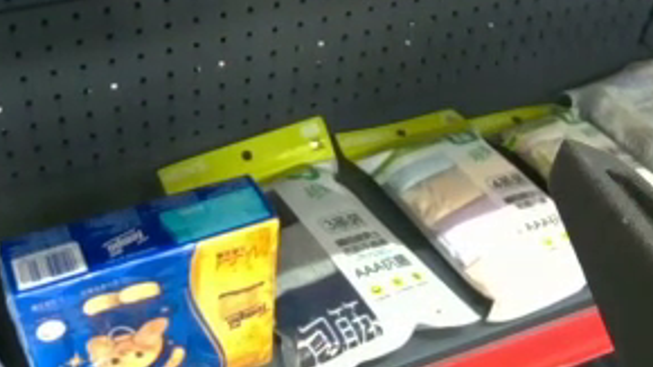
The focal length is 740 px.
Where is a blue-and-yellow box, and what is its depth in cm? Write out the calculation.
Position in the image: (136, 318)
Edges: (19, 342), (275, 256)
Size in pixels = √((275 - 19)² + (342 - 256)²) = 270 px
Actual size ≈ 15.9 cm
Depth = focal length × actual size / size in pixels = 740 × 15.9 / 270 = 43.6 cm
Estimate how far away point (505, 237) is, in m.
0.59
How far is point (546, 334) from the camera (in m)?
0.56
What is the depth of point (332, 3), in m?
0.63
